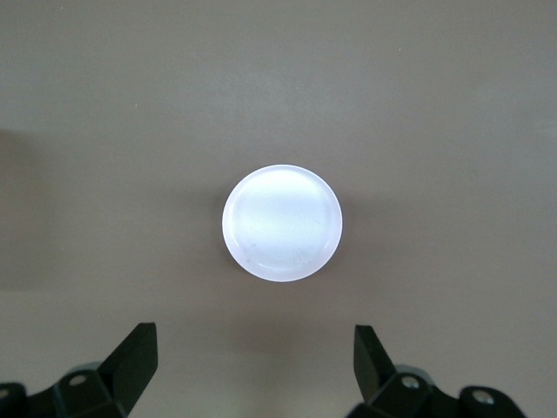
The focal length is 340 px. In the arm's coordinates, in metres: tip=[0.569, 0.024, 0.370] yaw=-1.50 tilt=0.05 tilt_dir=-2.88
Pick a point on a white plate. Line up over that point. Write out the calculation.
White plate: pixel (281, 222)
Spot straight below the gripper: (269, 210)
Offset right in the image: about 0.020 m
Offset up in the image: about -0.020 m
Image right, in the arm's axes = (cos(yaw), sin(yaw)) = (cos(-1.50), sin(-1.50)) = (0.071, -0.997)
Image up, in the arm's axes = (-sin(yaw), cos(yaw)) = (0.997, 0.071)
Move = offset right * image right + offset up * image up = 0.020 * (0.071, -0.997) + (-0.020) * (0.997, 0.071) = (-0.019, -0.021) m
New position = tip + move = (0.569, 0.024) + (-0.019, -0.021) = (0.550, 0.003) m
Length of the move = sqrt((-0.019)^2 + (-0.021)^2) = 0.028 m
Lined up already (within 0.02 m)? 0.028 >= 0.02, so no
